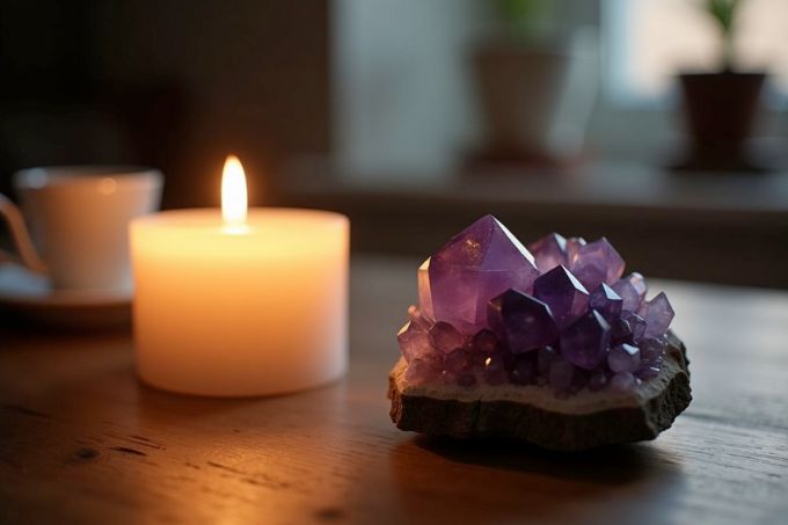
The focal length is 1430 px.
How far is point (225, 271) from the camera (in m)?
0.491
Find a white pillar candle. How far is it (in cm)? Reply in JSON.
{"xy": [240, 298], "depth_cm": 49.4}
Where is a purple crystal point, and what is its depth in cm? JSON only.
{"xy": [476, 272], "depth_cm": 43.2}
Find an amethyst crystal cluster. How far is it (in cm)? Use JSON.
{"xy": [532, 315], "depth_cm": 41.7}
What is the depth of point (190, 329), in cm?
49.6
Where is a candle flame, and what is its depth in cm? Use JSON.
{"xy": [233, 192], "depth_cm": 53.1}
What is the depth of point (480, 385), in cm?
43.1
